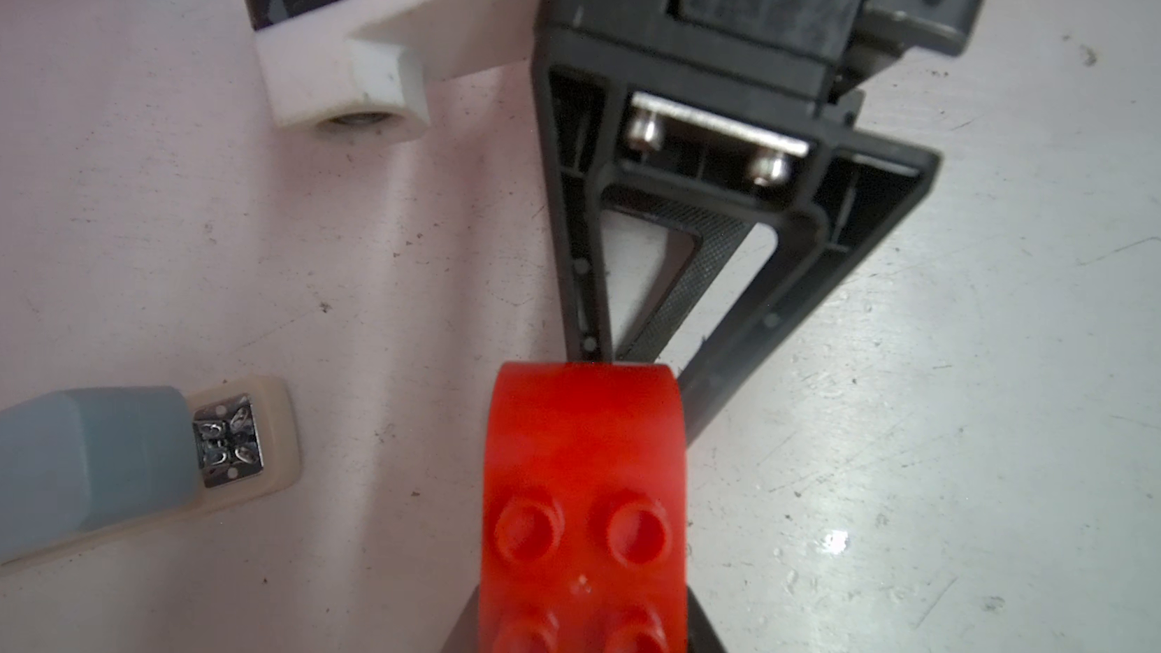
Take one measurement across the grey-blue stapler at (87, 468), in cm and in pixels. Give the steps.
Physical size ≈ 3.6 cm
Opposite edges: (67, 390), (106, 537)
Size in the image = sqrt((106 - 67)^2 + (537 - 390)^2) = 152 px
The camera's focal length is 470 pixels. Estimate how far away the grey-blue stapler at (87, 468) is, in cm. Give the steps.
Depth = focal length * physical size / size in the image = 470 * 3.6 / 152 = 11.1 cm
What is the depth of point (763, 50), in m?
0.071
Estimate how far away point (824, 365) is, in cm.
16.6
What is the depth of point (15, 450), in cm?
11.3
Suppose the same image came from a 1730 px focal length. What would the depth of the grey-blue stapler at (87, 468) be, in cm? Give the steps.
Depth = focal length * physical size / size in the image = 1730 * 3.6 / 152 = 41.0 cm
